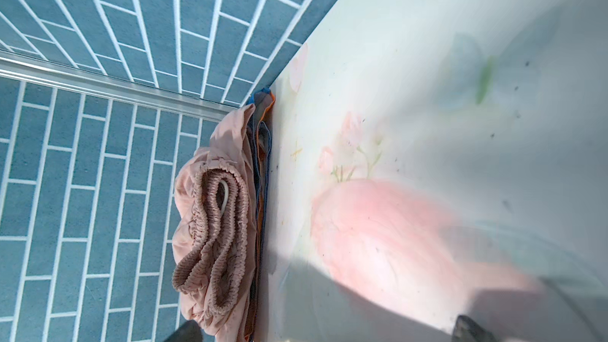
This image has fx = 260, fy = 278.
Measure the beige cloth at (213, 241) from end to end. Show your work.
Physical size: about 27.8 cm
Endpoints: (210, 334), (218, 124)
Size in pixels = sqrt((218 - 210)^2 + (334 - 124)^2) = 210 px
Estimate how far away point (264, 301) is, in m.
0.315
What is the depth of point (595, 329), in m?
0.068
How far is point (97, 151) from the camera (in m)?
0.493
